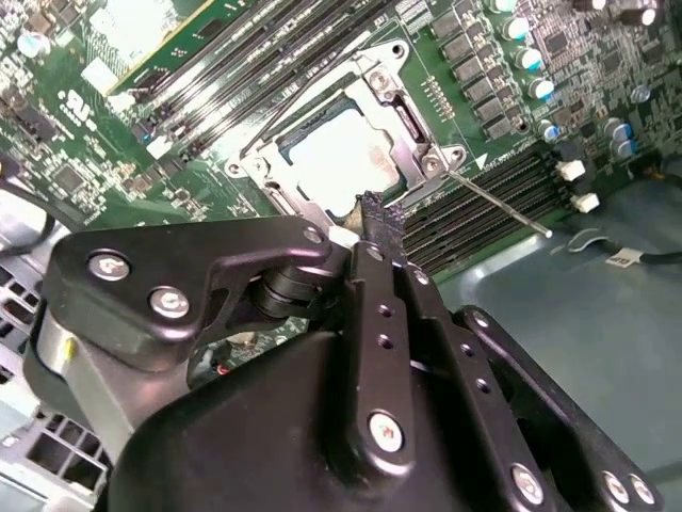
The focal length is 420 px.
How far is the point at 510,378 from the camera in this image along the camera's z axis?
103 mm

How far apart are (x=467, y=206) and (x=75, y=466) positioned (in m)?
0.25

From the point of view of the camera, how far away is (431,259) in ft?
0.76

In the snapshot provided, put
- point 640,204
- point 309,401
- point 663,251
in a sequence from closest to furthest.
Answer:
point 309,401 → point 663,251 → point 640,204

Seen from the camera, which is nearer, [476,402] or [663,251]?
[476,402]

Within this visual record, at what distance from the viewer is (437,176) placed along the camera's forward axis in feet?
0.68

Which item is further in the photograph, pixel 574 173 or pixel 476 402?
pixel 574 173

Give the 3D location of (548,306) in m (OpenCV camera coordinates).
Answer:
(0.095, 0.024, 0.192)

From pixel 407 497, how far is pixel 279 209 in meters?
0.17

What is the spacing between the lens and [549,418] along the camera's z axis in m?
0.09

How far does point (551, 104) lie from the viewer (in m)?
0.19

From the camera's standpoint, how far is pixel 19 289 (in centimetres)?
25.3

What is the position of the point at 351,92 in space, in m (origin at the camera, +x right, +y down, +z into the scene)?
(0.005, -0.070, 0.183)

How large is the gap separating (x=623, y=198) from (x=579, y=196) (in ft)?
0.10

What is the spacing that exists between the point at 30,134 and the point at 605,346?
0.27 meters

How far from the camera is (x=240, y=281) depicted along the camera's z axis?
0.312 feet

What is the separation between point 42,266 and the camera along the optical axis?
0.850 feet

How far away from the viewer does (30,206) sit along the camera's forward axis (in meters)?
0.23

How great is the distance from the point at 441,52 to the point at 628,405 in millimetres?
153

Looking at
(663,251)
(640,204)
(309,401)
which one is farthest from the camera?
(640,204)

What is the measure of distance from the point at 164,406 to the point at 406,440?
0.117 ft

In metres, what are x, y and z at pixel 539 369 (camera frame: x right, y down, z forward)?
(0.051, 0.030, 0.108)

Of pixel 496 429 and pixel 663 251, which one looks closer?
pixel 496 429
